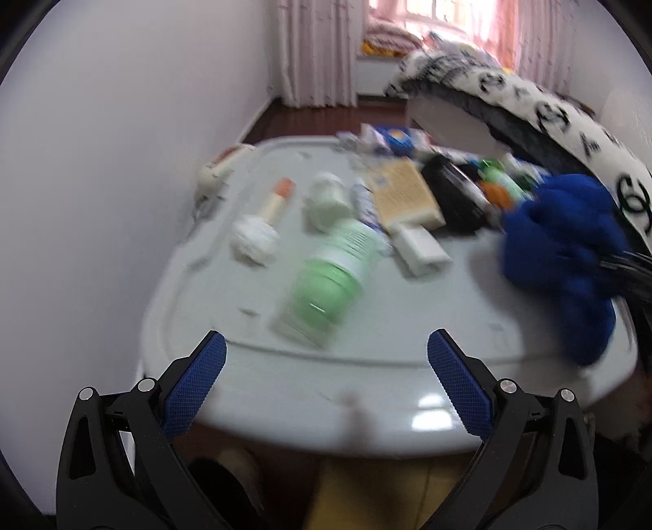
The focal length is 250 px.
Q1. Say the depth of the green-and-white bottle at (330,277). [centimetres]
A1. ~16.0 cm

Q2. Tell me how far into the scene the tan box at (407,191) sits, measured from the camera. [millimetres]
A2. ~264 mm

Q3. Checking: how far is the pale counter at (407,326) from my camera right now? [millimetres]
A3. ~189 mm

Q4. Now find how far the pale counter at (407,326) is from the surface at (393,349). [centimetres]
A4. ~2.4 cm

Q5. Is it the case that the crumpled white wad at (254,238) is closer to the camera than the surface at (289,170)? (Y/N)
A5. Y

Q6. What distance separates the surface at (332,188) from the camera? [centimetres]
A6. ~24.9 cm

